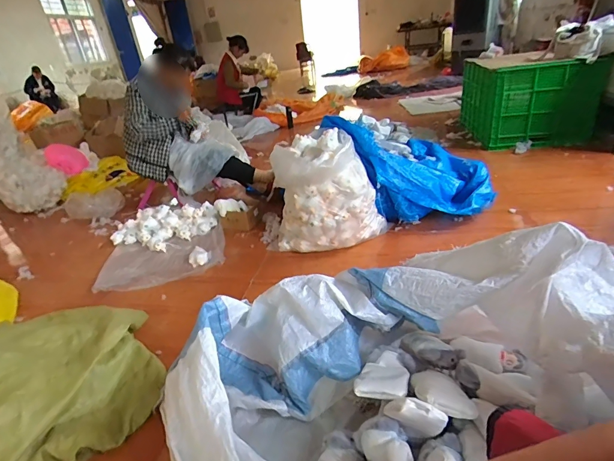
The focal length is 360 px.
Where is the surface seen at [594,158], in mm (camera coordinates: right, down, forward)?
(1601, -399, 2001)

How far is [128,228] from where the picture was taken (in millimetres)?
1839

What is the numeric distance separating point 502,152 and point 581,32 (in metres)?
0.768

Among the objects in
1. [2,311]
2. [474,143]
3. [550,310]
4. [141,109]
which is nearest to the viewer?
[550,310]

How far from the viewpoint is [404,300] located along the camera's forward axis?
83.2 cm

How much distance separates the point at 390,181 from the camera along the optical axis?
1.583m

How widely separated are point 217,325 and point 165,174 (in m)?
1.321

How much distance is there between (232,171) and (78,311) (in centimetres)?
110.1

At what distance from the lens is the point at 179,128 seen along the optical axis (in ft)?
6.361

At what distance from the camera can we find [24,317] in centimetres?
141.4

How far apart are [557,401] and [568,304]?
18.7 centimetres

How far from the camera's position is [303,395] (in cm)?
85.8

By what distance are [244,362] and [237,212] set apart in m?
0.982

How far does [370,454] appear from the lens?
2.260 feet

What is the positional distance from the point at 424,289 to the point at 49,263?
201.5cm

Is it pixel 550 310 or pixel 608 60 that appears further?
pixel 608 60

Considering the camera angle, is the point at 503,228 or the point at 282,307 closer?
the point at 282,307

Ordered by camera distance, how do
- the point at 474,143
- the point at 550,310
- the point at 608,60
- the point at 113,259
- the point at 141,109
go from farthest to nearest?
the point at 474,143 → the point at 608,60 → the point at 141,109 → the point at 113,259 → the point at 550,310

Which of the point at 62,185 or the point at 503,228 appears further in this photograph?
the point at 62,185

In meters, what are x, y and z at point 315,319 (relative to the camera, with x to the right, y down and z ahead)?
(0.021, 0.209, 0.849)

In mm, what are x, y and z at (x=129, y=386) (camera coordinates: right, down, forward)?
(-469, 413, 951)

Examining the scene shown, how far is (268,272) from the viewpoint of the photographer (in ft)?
4.606

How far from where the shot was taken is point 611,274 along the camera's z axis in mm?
682
